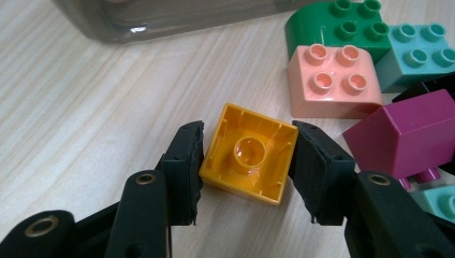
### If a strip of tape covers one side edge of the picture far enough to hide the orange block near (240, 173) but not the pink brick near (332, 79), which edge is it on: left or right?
left

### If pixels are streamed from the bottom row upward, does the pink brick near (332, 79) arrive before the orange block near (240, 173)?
no

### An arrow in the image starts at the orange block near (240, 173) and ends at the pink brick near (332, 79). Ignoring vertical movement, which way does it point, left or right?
right

